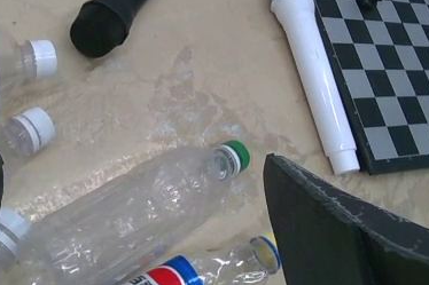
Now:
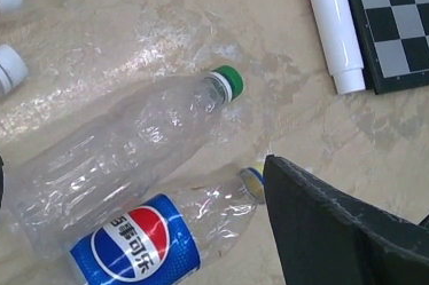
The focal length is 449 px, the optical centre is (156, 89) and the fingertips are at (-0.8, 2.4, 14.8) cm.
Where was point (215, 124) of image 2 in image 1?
[224, 194]
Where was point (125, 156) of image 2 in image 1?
[147, 211]
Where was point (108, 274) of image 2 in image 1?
out of view
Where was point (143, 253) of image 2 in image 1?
out of view
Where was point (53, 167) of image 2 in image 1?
[78, 218]
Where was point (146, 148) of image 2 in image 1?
[165, 206]
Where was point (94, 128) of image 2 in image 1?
[117, 185]
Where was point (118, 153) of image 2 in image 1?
[140, 209]
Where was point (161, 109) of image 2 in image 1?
[178, 171]
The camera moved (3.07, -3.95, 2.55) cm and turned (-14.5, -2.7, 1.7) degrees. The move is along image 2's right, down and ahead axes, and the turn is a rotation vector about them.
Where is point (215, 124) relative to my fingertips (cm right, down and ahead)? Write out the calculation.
Match in image 1: (224, 194)
Lens distortion: small
Without the rotation = (224, 194) rotated by (14.5, 2.7, -1.7) degrees = (245, 77)
Shift in y = 77 - 124 = -47 px
Pixels from centre = 77 - 89 = -12 px
Depth = (focal length · move down - pixels from centre · move ahead) / shift = (449 · (-3.95) - (-12) · 2.55) / (-47) = (-1773.55 - (-30.6)) / (-47) = -1742.95 / (-47) = 37.1 cm
Right of the camera = (x - centre x) · depth / focal length = (215 - 156) · 37.1 / 449 = 4.9 cm
Down from the camera = (y - centre y) · depth / focal length = (124 - 89) · 37.1 / 449 = 2.9 cm
Offset = (right, down, depth) - fingertips = (4.9, 2.9, 37.1) - (-0.8, 2.4, 14.8) = (5.7, 0.5, 22.3) cm
Between the fingers? no
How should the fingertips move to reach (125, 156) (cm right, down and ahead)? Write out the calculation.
Match in image 1: (147, 211)
Lens distortion: small
Without the rotation = (147, 211) rotated by (14.5, 2.7, -1.7) degrees = (170, 94)
Shift in y = 94 - 156 = -62 px
Pixels from centre = 94 - 89 = 5 px
Depth = (focal length · move down - pixels from centre · move ahead) / shift = (449 · (-3.95) - 5 · 2.55) / (-62) = (-1773.55 - 12.75) / (-62) = -1786.3 / (-62) = 28.8 cm
Right of the camera = (x - centre x) · depth / focal length = (125 - 156) · 28.8 / 449 = -2.0 cm
Down from the camera = (y - centre y) · depth / focal length = (156 - 89) · 28.8 / 449 = 4.3 cm
Offset = (right, down, depth) - fingertips = (-2.0, 4.3, 28.8) - (-0.8, 2.4, 14.8) = (-1.2, 1.9, 14.0) cm
Between the fingers? no
